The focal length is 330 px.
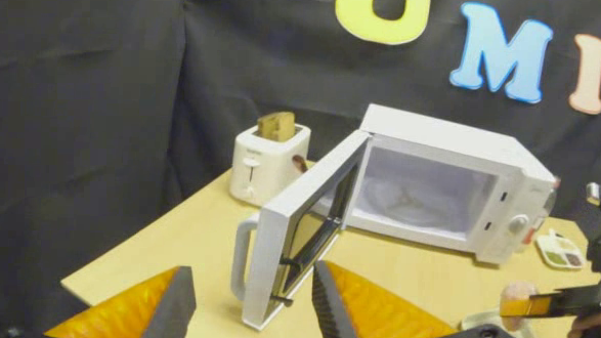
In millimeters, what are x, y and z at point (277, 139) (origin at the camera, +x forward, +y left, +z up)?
(825, 57, 84)

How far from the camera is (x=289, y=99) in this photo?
112.9cm

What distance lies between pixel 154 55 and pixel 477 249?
3.767 ft

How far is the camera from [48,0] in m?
0.52

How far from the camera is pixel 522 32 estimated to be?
2.824 ft

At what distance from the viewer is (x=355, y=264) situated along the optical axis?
66.6cm

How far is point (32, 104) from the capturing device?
23.98 inches

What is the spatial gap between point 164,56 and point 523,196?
3.774 feet

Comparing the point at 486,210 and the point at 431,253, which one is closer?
the point at 486,210

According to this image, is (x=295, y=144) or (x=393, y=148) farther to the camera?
(x=295, y=144)

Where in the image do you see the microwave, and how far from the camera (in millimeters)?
(454, 189), 835 millimeters

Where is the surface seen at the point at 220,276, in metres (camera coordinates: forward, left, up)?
(0.582, 0.145, -0.236)

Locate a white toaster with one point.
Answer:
[270,161]

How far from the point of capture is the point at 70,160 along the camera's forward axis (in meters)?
0.78

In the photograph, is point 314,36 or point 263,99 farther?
point 263,99

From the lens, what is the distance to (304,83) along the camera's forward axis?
1.10 metres

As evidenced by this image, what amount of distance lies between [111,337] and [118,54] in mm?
984

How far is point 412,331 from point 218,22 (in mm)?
1190

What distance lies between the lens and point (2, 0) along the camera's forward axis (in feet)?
1.32
